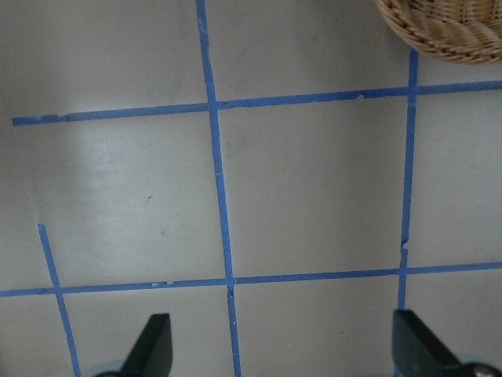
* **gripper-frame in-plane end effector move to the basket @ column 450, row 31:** 192 mm to the right / 195 mm up
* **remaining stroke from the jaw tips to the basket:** 239 mm
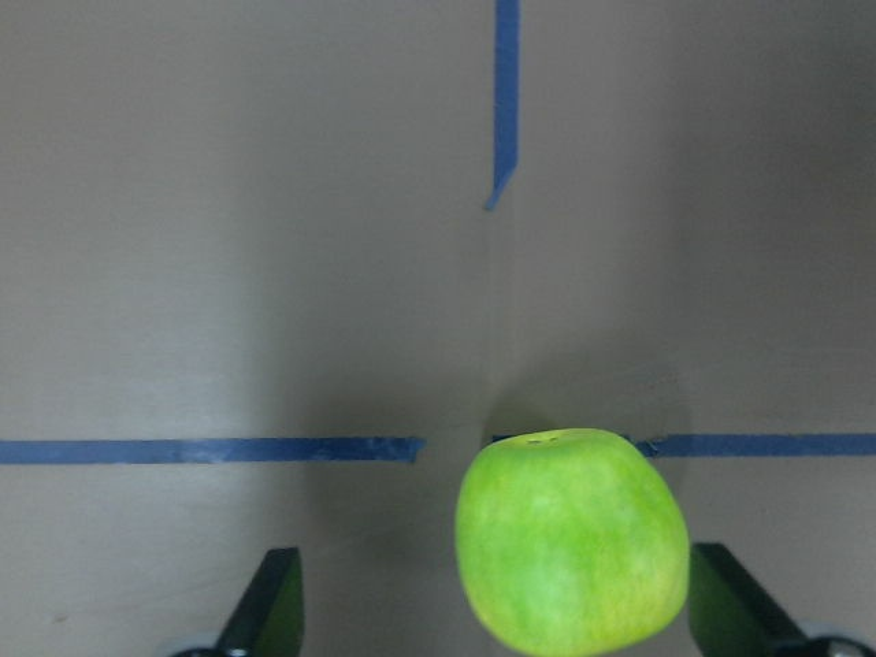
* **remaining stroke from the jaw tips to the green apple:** 35 mm
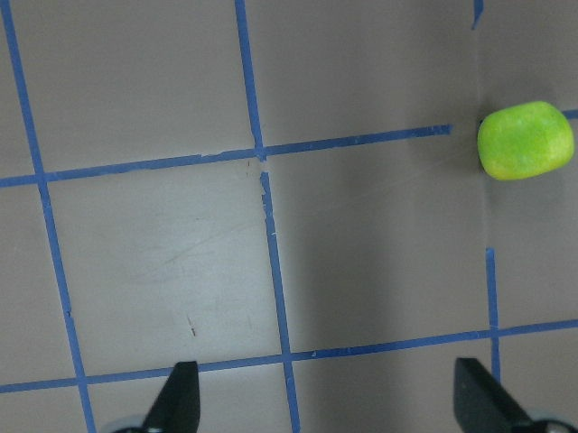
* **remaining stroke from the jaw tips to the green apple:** 234 mm
